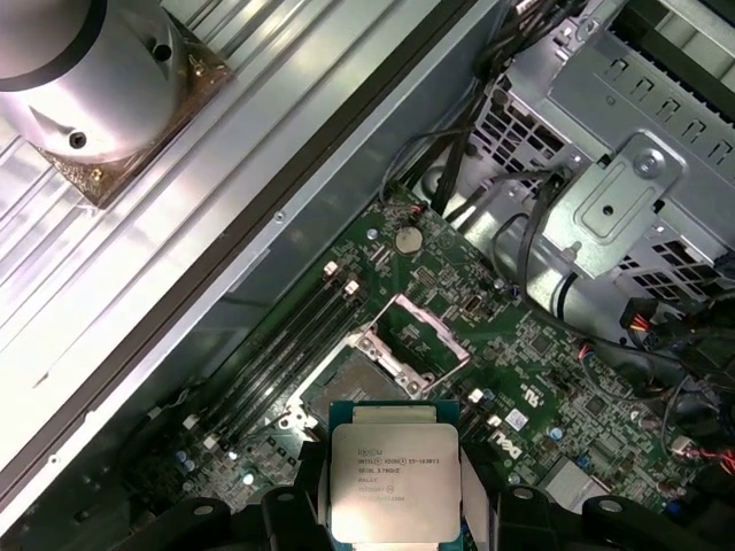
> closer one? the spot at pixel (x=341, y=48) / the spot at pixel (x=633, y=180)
spot at pixel (x=633, y=180)
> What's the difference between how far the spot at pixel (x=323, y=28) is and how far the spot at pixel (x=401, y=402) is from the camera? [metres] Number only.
0.22
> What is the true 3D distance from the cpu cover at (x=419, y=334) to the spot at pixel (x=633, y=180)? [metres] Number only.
0.17
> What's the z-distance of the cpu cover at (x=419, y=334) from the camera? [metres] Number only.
0.33
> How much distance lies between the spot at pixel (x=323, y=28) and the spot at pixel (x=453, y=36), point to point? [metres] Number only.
0.22
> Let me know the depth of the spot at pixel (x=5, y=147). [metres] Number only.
0.38
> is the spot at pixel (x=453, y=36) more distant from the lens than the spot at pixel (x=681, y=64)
No
